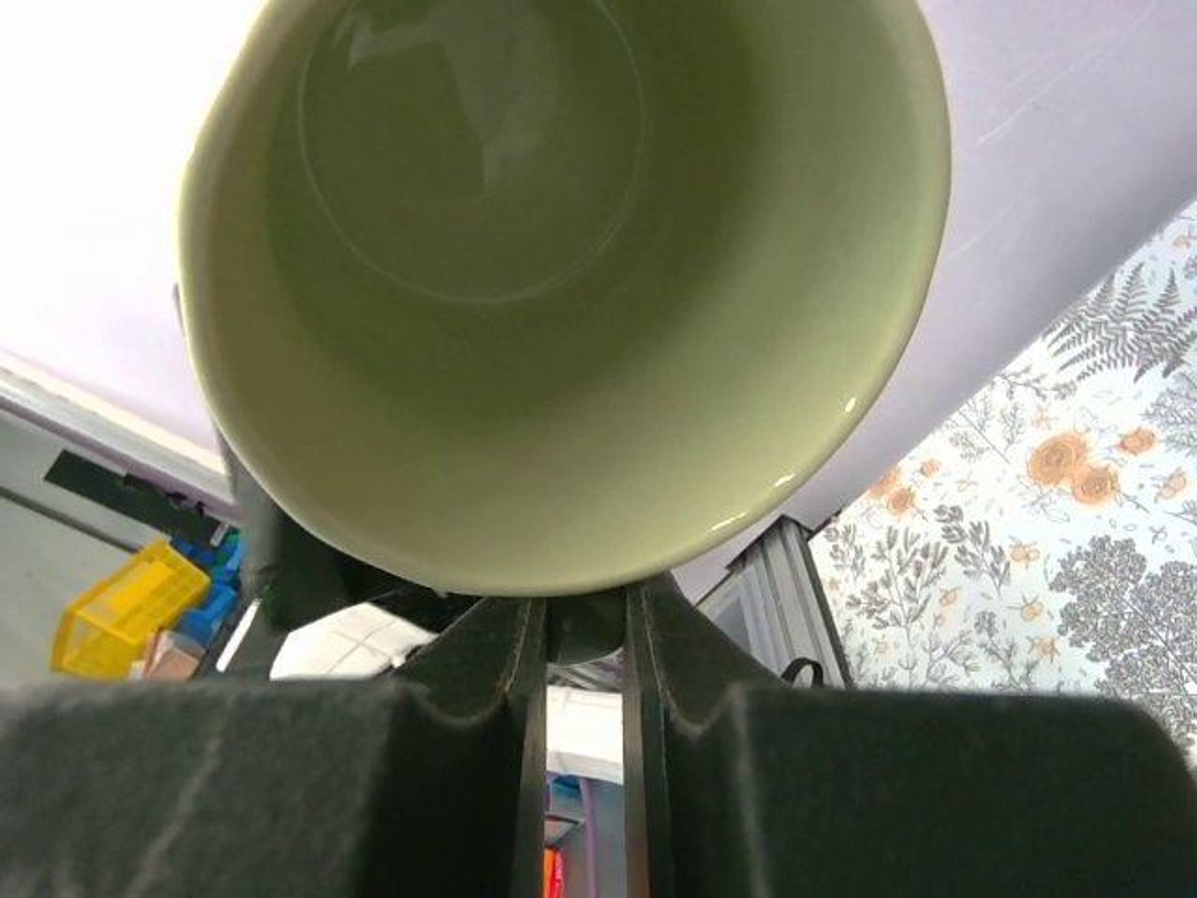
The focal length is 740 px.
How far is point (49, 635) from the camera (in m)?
2.430
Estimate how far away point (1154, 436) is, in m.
0.483
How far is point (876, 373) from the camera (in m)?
0.099
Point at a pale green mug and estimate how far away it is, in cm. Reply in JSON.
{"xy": [550, 279], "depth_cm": 15.6}
